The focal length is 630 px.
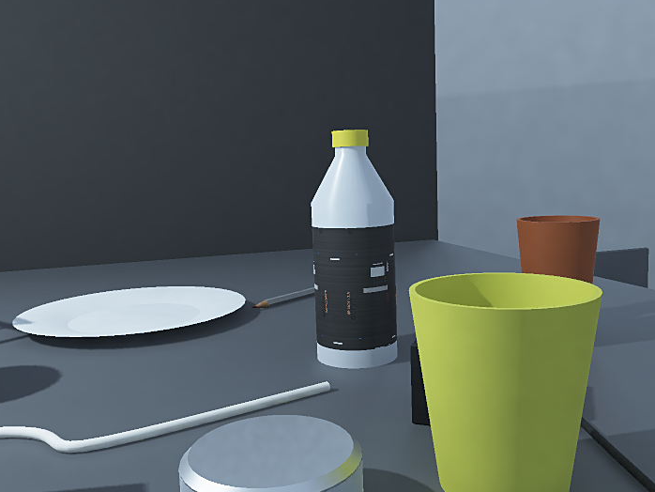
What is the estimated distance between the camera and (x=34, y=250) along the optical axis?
3.750ft

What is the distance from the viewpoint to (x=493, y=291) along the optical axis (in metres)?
0.354

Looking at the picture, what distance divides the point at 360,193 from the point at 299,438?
244mm

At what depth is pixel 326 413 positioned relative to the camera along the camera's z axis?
42.4 centimetres

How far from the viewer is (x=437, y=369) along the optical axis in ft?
0.971

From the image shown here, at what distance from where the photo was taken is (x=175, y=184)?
119.9cm

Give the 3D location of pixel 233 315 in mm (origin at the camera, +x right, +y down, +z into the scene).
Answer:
(-107, 80, 720)

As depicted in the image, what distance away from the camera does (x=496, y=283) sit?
35.3cm

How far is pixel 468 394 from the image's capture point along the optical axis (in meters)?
0.285

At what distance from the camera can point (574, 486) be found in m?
0.317

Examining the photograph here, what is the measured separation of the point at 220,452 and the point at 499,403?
0.424 ft

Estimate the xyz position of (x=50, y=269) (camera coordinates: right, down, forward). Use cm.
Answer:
(-49.9, 4.1, 114.5)

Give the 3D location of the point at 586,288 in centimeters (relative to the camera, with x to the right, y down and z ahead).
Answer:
(12.9, 2.1, 31.3)

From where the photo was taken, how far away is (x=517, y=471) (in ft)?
0.941

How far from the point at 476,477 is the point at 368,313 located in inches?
8.92

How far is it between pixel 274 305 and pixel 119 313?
7.08 inches

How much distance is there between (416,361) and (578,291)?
0.374ft

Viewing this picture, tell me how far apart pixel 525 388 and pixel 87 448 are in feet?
0.849
